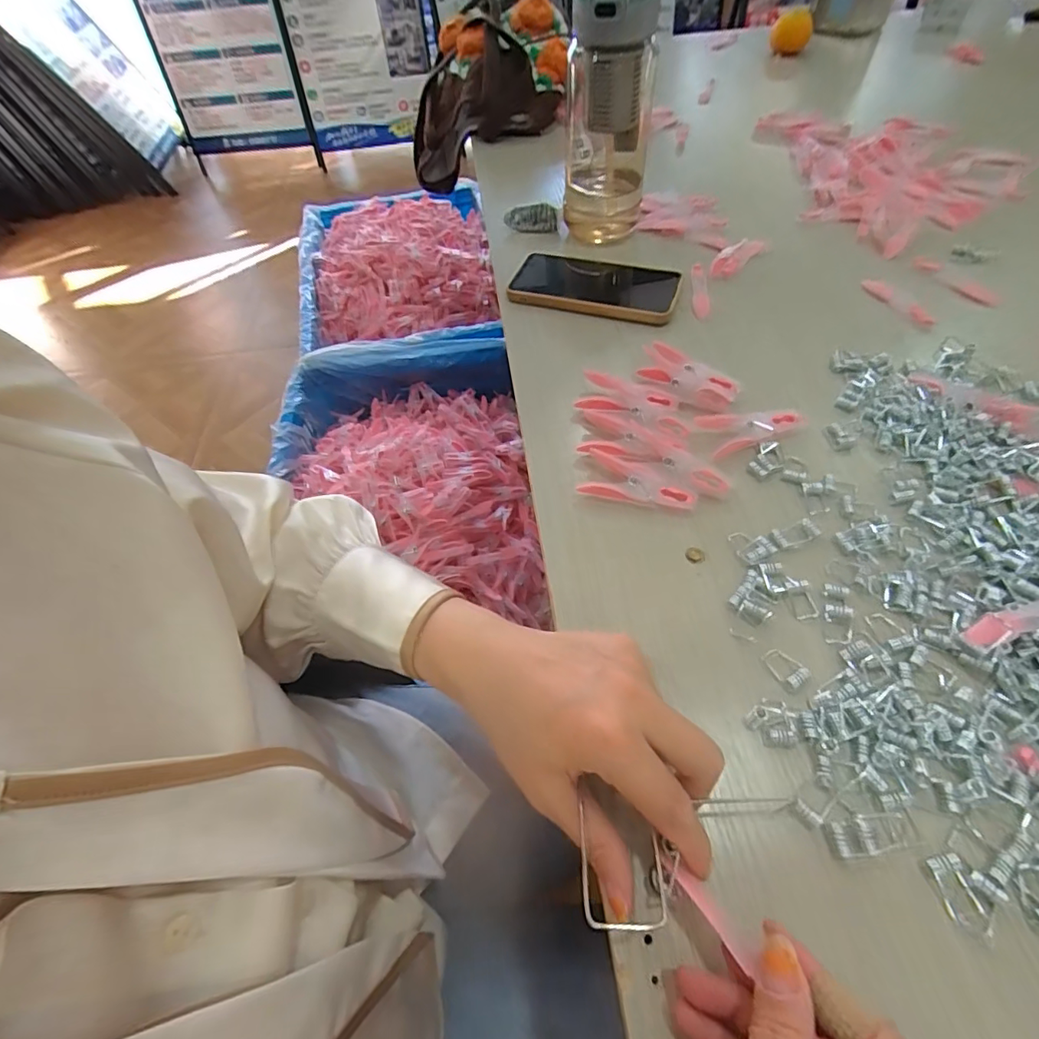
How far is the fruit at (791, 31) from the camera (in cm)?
84.3
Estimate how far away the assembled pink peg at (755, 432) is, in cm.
37.3
